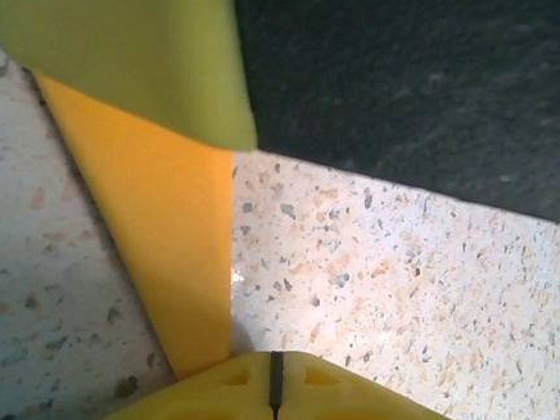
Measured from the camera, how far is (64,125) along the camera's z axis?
6.5 cm

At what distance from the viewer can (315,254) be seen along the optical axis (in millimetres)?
104

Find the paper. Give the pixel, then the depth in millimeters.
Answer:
(174, 224), 74 millimeters

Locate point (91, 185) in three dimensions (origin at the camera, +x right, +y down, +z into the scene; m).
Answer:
(-0.026, -0.003, 0.069)

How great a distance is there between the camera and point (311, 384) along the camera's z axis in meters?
0.080

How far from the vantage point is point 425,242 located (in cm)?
12.9

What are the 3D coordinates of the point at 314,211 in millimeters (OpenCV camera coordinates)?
(7, 0, 102)

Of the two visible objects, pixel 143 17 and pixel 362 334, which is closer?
pixel 143 17

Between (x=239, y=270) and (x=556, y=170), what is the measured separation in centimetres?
6.2

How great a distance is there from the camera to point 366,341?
0.117 m

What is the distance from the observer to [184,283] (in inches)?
3.08

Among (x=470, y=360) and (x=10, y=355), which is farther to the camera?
(x=470, y=360)

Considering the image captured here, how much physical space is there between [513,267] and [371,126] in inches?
5.62

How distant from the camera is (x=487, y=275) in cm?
15.2

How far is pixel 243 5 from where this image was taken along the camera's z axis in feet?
0.119

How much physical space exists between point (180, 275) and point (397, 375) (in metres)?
0.073

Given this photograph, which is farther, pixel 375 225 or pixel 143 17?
pixel 375 225

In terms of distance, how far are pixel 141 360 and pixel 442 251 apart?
0.086 m
